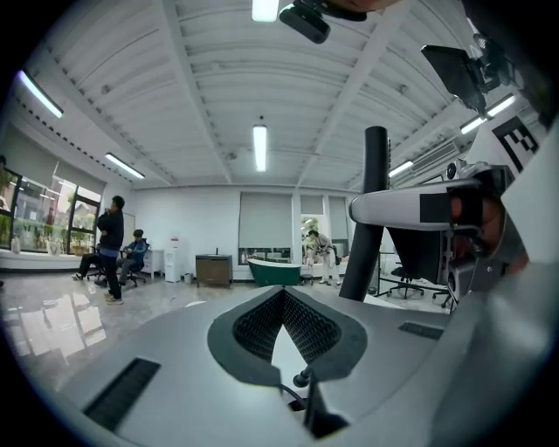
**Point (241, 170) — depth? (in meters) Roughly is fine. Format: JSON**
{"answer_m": 3.10}

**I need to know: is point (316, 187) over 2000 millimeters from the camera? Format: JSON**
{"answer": true}

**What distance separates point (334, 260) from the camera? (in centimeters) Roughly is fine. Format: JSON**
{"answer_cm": 291}

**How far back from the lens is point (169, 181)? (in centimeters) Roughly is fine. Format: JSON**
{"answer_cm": 288}

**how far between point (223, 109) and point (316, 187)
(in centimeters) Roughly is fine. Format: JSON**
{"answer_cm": 303}

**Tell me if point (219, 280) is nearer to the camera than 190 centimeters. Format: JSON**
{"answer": false}

